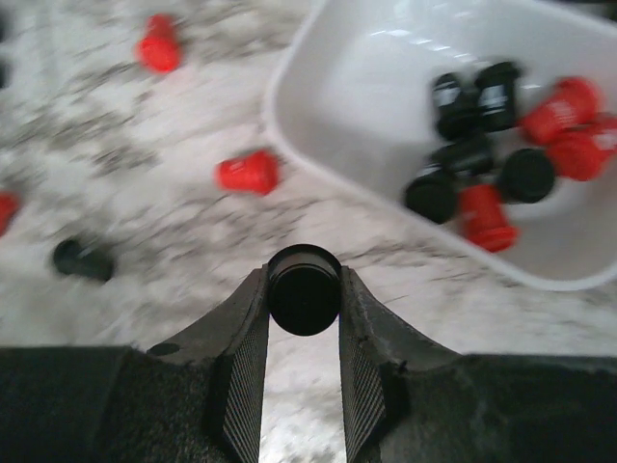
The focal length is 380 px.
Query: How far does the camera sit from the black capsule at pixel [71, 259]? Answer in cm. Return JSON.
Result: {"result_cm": 30.9}
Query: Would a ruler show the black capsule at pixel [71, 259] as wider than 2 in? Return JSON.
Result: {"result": false}
